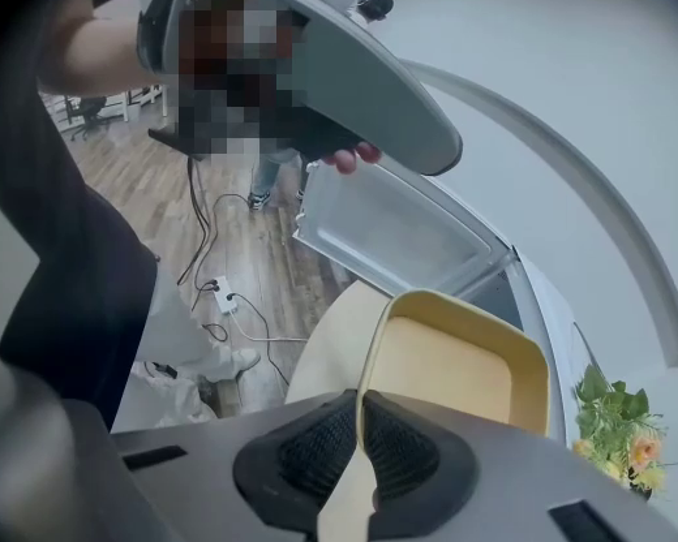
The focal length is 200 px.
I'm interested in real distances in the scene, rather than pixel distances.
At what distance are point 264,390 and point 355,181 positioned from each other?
1003mm

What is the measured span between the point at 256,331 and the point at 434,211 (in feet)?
3.44

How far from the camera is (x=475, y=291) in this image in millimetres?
332

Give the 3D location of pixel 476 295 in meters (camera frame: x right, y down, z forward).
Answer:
(0.275, 0.043, 0.338)

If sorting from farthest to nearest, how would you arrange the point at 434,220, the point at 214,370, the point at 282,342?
the point at 282,342
the point at 214,370
the point at 434,220

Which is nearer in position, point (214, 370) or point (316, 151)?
point (316, 151)

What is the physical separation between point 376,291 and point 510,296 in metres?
0.30

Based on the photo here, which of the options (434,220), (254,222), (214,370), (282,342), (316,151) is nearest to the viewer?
(316,151)

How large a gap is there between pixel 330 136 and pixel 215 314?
117.0 centimetres

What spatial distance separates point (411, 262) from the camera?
14.78 inches

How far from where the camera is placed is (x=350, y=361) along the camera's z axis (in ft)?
1.09

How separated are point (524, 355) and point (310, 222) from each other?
0.40 m

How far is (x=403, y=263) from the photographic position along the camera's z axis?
1.269 feet

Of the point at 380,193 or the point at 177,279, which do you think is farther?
the point at 177,279

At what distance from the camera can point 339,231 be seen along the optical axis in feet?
1.31

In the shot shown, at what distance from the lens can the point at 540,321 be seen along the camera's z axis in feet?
0.56

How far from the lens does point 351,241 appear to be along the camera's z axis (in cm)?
40.6

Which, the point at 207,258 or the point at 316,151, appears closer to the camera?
the point at 316,151

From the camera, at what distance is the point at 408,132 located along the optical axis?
6.8 cm

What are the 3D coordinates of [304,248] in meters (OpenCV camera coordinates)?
(-0.258, -0.172, 1.475)

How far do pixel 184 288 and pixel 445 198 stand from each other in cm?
133.1

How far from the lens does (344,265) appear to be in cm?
44.1

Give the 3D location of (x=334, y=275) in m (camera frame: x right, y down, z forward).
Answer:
(-0.034, 0.032, 1.419)
